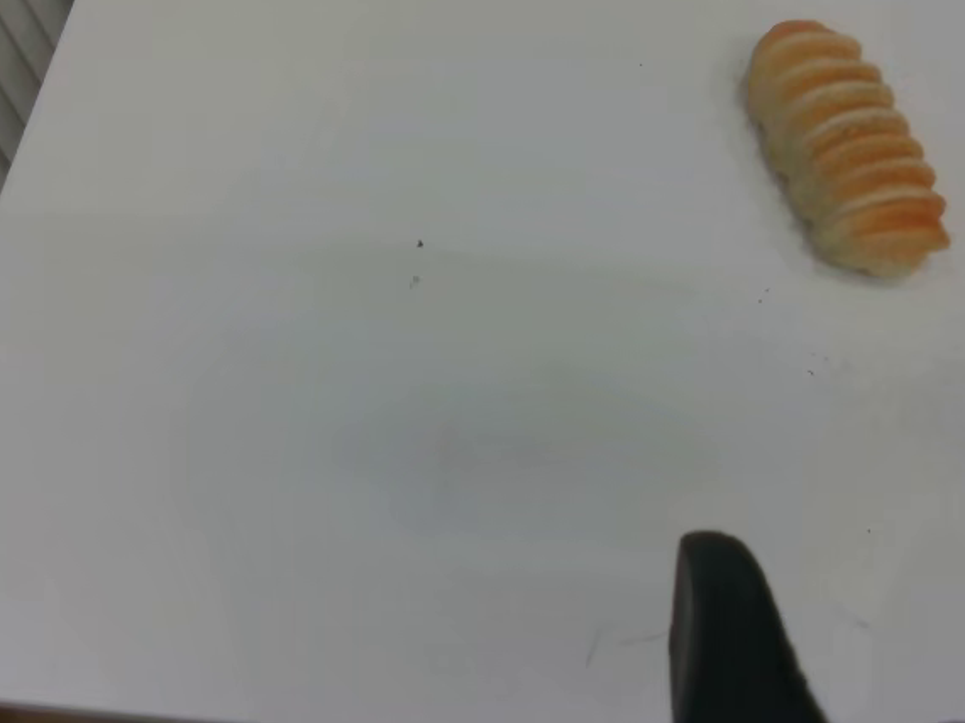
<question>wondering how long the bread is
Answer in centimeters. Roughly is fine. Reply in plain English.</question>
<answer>14 centimeters end to end.</answer>
